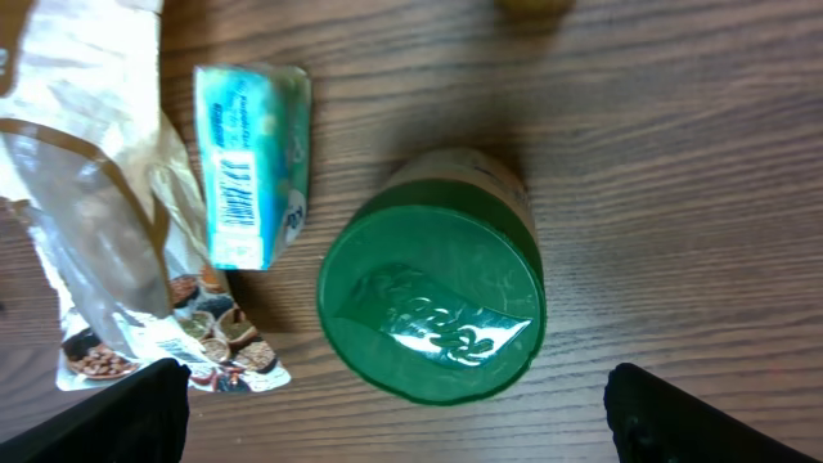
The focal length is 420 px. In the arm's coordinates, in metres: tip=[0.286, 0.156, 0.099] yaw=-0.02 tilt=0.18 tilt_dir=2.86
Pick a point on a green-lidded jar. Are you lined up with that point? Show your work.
Green-lidded jar: at (432, 295)
Spot straight below the gripper: (423, 320)
Gap right in the picture ≈ 0.002 m
Gap up in the picture ≈ 0.008 m
Picture right, in the arm's axes = (cos(yaw), sin(yaw)) = (cos(-0.02), sin(-0.02)) = (1.000, -0.020)
Picture up, in the arm's axes = (-sin(yaw), cos(yaw)) = (0.020, 1.000)
Move = gap right × picture right + gap up × picture up = 0.002 × (1.000, -0.020) + 0.008 × (0.020, 1.000) = (0.002, 0.008) m
Goal = tip + move = (0.286, 0.156) + (0.002, 0.008) = (0.288, 0.164) m
Length of the move = √(0.002² + 0.008²) = 0.008 m
Lined up (within 0.02 m)? 0.008 < 0.02, so yes
